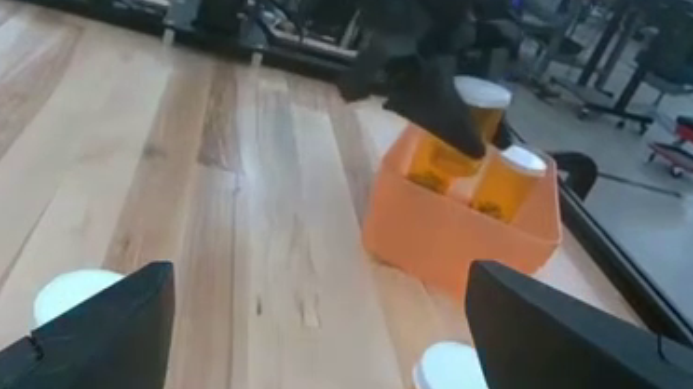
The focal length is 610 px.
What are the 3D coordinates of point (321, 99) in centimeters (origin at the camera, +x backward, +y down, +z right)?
(-69.6, -10.9, -3.1)

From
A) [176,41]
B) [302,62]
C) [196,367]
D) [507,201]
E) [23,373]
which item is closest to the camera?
[23,373]

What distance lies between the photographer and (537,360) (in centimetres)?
8.8

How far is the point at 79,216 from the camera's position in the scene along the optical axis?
363 millimetres

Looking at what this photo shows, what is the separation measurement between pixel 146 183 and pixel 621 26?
479.7 cm

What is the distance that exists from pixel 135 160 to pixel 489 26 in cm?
29.4

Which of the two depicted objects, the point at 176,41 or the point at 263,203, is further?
the point at 176,41

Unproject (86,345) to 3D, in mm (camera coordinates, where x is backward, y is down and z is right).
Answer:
(-69, 18, -31)

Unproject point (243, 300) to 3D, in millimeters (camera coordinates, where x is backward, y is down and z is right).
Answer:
(-354, 63, -62)

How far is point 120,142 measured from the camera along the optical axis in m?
0.457

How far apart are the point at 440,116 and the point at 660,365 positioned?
386mm

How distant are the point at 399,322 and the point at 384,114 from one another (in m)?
0.374

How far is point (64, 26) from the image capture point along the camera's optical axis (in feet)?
2.043

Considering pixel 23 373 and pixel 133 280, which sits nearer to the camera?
pixel 23 373

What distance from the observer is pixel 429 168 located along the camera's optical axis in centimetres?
48.7

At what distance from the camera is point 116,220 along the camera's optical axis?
0.374m

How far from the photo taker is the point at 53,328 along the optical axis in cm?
7.3

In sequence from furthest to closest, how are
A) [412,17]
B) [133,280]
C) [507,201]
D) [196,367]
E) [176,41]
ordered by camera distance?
[176,41] → [507,201] → [412,17] → [196,367] → [133,280]

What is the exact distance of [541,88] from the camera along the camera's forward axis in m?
4.767

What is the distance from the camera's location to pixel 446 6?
0.451 m

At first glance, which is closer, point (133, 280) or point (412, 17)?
point (133, 280)

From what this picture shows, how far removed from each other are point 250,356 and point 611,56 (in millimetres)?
4874

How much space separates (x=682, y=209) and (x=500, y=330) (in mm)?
4731
